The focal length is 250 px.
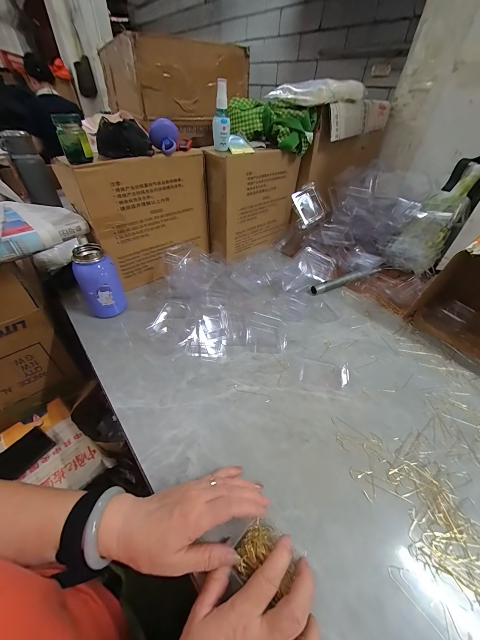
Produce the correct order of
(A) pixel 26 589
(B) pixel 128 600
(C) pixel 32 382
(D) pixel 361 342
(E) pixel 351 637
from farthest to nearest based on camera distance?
1. (C) pixel 32 382
2. (D) pixel 361 342
3. (B) pixel 128 600
4. (E) pixel 351 637
5. (A) pixel 26 589

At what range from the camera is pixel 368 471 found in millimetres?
336

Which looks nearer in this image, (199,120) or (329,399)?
(329,399)

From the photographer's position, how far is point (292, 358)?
480 mm

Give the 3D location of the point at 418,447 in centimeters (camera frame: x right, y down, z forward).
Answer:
(26.3, 18.7, 36.3)

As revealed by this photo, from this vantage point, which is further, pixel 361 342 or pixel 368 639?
pixel 361 342

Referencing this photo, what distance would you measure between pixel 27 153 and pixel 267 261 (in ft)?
2.51

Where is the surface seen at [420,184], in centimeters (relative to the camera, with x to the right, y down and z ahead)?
(51.6, -38.7, 70.6)

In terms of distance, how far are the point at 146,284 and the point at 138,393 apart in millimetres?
332

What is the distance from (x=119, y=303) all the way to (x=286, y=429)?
1.379ft

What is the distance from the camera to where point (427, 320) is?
578 millimetres

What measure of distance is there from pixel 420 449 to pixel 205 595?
33.3 cm

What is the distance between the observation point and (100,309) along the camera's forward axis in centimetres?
51.8

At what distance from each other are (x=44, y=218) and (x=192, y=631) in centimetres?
67.7

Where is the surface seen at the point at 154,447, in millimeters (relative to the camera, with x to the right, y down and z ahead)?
(-121, 180, 346)

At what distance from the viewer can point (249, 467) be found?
332 millimetres

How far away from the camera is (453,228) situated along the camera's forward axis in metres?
0.66

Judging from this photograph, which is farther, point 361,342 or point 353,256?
point 353,256

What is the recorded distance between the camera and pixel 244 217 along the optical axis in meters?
0.68

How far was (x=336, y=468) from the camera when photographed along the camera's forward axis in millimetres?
338

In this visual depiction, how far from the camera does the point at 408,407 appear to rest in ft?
1.35

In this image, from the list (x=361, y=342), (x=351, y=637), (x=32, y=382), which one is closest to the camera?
(x=351, y=637)

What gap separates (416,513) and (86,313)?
26.03 inches
